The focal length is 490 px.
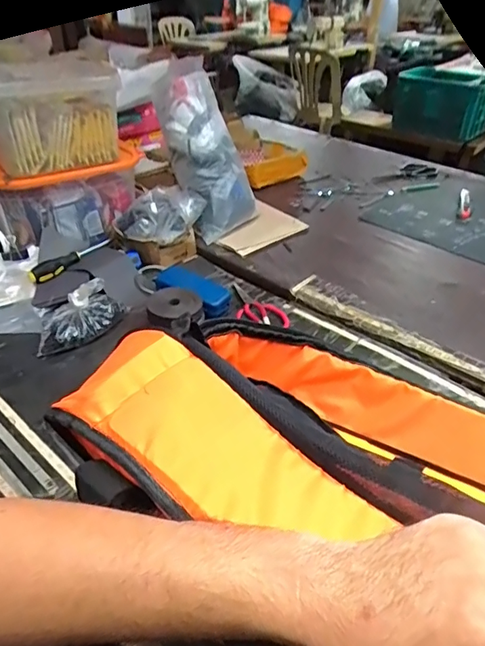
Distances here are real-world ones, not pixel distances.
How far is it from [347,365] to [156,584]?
499 mm

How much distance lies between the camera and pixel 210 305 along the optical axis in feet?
2.88

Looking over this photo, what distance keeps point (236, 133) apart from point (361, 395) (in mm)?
1107

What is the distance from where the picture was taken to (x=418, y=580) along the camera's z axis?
22.7cm

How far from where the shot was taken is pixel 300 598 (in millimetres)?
240

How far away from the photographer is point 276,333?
694 millimetres

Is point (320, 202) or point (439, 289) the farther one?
point (320, 202)

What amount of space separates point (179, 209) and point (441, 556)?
2.975 ft

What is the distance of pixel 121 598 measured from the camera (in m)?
0.26

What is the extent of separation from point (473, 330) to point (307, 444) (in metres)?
0.63

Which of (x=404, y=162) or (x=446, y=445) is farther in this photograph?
(x=404, y=162)

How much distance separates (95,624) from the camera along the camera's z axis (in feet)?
0.85

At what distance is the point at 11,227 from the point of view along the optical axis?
101.0cm

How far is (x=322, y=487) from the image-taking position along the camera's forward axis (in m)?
0.36

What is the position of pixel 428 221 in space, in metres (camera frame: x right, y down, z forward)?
(0.468, -0.257, 1.223)

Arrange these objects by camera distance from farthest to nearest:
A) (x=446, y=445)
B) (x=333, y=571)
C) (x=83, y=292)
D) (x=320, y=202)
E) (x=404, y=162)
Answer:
(x=404, y=162)
(x=320, y=202)
(x=83, y=292)
(x=446, y=445)
(x=333, y=571)

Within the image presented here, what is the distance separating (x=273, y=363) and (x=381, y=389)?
6.17 inches

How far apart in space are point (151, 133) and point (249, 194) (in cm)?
40.7

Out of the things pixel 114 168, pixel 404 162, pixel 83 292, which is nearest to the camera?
pixel 83 292

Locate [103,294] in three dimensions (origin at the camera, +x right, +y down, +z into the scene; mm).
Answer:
(-245, -51, 860)

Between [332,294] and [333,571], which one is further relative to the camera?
[332,294]

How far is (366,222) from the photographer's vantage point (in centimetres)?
123.0

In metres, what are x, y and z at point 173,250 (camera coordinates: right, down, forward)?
(-0.148, -0.156, 1.043)
